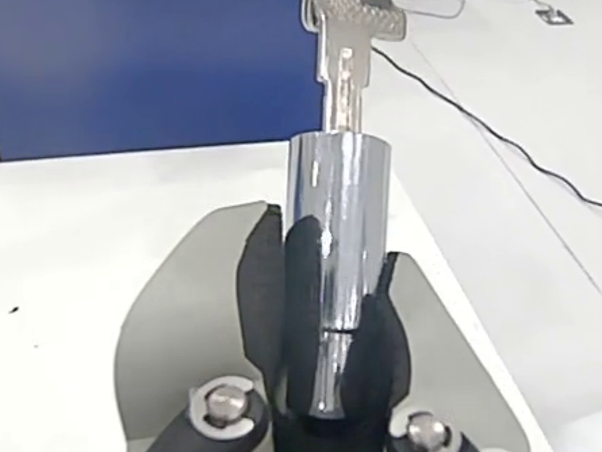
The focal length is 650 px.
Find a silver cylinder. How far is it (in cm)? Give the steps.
Position in the image: (336, 171)
Edge pixels: (323, 415), (341, 130)
Span in the image = sqrt((341 - 323)**2 + (415 - 130)**2) = 286 px
Real span ~ 5.0 cm
Distance from the camera = focal length * real span / span in the image = 650 * 5.0 / 286 = 11.4 cm
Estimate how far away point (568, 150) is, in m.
1.861
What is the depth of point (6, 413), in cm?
42.6
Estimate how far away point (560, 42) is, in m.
2.357
